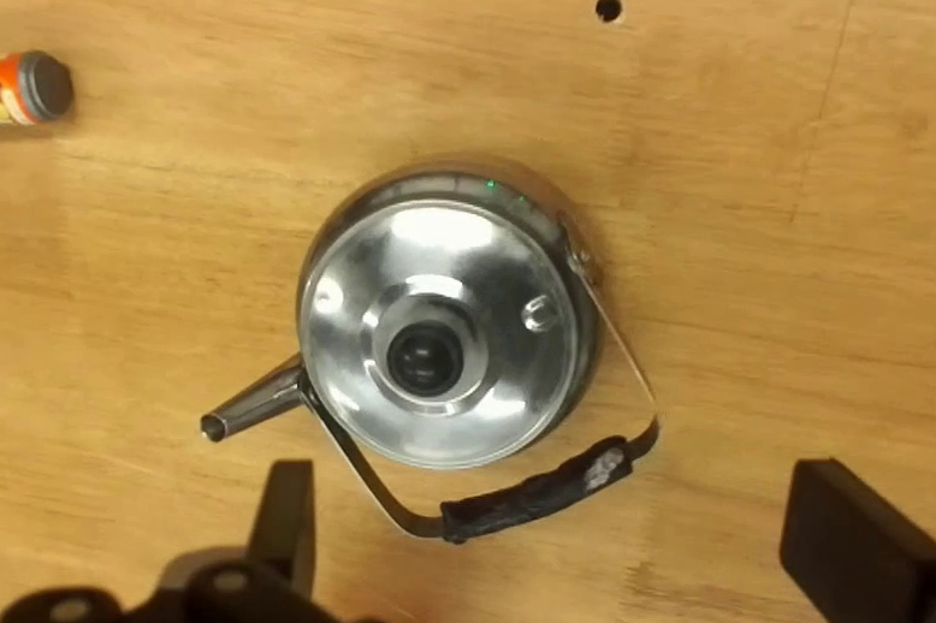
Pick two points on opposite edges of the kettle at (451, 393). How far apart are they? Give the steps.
Physical span ≈ 13.4 cm
Opposite edges: (380, 507), (569, 205)
Span in the image = √((569 − 380)² + (507 − 205)²) = 356 px
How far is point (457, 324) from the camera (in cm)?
28.9
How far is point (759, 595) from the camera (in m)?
0.394
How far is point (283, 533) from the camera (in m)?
0.129
